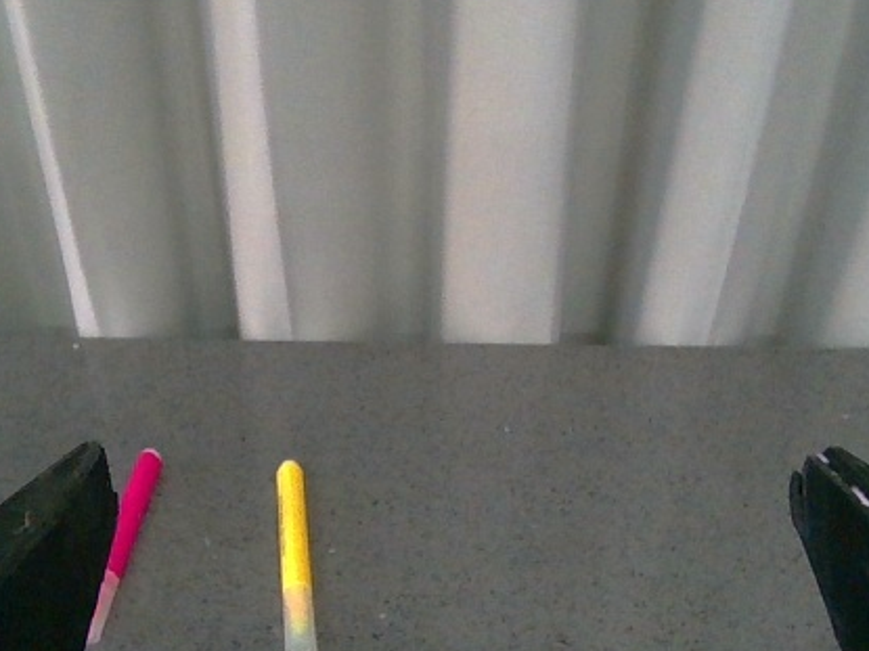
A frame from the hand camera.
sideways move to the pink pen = left: 15 cm
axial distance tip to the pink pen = 30 cm
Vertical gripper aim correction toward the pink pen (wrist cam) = down
